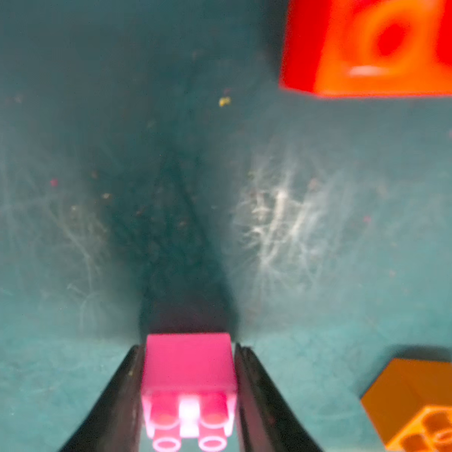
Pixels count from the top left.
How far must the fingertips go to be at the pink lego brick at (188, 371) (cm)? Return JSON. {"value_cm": 1.1}
